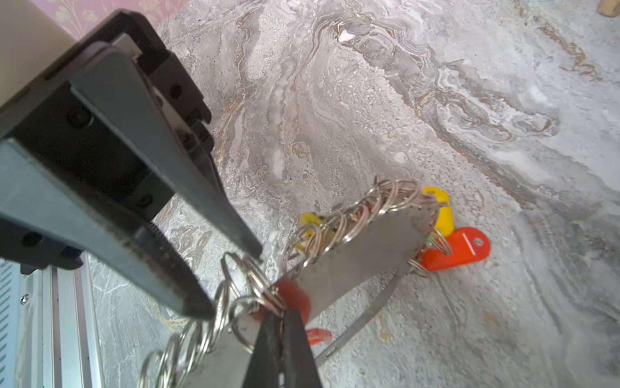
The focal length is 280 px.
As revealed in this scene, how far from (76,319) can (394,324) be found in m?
0.298

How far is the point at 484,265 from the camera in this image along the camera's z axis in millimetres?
200

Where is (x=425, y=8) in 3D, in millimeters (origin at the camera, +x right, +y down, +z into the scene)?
(130, -199, 315)

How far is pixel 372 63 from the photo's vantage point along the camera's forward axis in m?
0.301

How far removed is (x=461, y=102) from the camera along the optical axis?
0.254 meters

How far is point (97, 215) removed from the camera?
2.98 inches

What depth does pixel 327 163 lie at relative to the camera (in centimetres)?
26.3

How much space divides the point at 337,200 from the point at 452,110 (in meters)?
0.126

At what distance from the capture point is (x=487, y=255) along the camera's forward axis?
0.652 ft

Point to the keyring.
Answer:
(361, 255)

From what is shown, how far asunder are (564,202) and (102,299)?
39.1 cm

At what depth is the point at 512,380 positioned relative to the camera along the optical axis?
0.175m

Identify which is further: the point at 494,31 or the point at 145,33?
the point at 494,31

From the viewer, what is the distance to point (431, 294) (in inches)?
7.89

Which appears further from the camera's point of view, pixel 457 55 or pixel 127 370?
pixel 457 55

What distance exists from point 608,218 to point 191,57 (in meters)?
0.487

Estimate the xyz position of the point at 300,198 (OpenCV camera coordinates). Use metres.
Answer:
(-0.010, 0.002, 0.255)

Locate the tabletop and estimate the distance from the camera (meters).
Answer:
(438, 54), 0.282 meters

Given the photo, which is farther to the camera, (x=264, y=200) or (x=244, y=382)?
(x=264, y=200)
